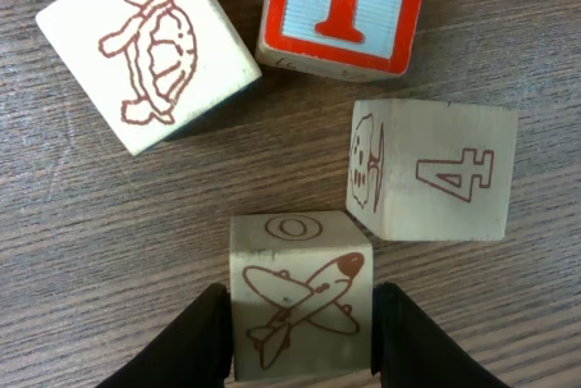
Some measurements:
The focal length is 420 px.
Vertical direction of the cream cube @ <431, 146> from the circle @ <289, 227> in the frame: up
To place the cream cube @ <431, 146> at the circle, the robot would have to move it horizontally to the left in the image.
